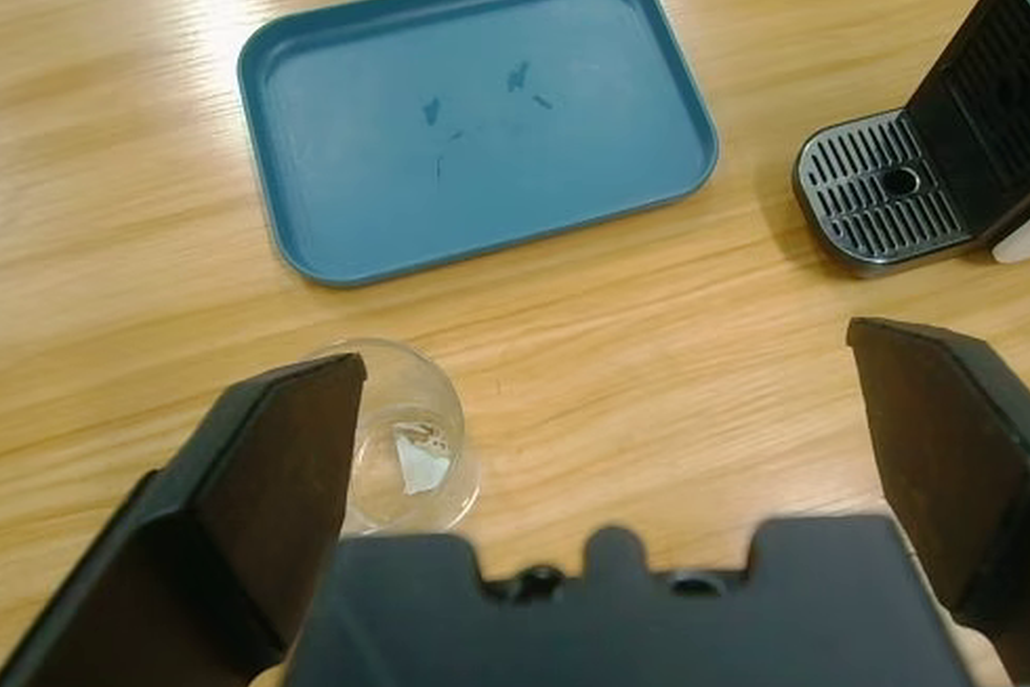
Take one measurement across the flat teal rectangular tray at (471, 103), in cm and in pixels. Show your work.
Actual size ≈ 24.2 cm
Edges: (256, 167), (685, 64)
Size in the image = √((685 − 256)² + (167 − 64)²) = 441 px
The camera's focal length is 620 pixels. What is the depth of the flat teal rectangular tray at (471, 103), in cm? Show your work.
Depth = focal length × actual size / size in the image = 620 × 24.2 / 441 = 34.0 cm
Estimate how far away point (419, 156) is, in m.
0.339
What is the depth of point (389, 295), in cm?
31.8
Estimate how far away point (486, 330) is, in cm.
31.6
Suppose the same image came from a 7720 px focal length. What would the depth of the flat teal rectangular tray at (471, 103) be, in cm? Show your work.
Depth = focal length × actual size / size in the image = 7720 × 24.2 / 441 = 423.6 cm
